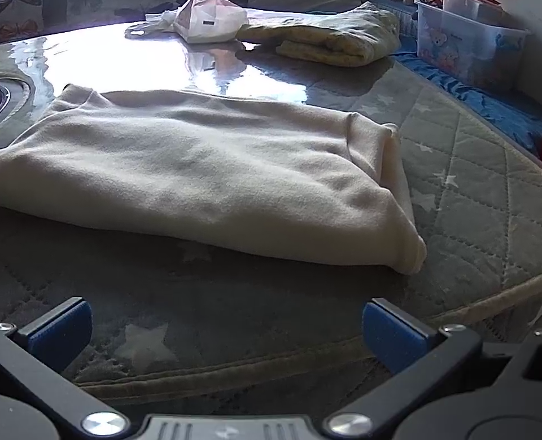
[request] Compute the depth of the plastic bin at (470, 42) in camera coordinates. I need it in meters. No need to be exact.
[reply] approximately 1.31 meters
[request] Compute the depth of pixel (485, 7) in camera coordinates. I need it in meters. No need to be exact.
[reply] approximately 1.27 meters
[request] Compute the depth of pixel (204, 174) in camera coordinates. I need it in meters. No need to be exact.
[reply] approximately 0.22 meters
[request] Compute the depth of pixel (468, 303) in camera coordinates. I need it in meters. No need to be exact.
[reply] approximately 0.20 meters
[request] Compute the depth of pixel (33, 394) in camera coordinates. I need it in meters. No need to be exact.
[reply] approximately 0.06 meters
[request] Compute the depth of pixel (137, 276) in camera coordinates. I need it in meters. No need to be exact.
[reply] approximately 0.20 meters
